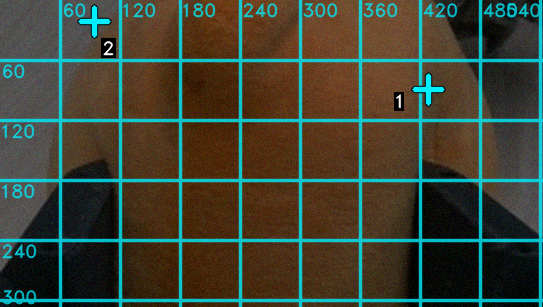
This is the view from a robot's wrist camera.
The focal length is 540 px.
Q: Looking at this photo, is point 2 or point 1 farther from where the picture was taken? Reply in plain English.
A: Point 2 is the more distant one.
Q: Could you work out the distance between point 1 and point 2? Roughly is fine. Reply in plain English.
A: Best guess: 271 millimeters.
